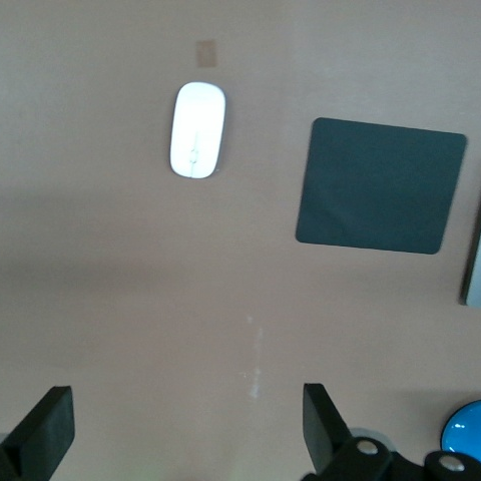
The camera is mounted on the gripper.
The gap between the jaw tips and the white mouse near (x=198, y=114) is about 377 mm.
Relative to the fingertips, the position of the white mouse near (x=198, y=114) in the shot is higher.
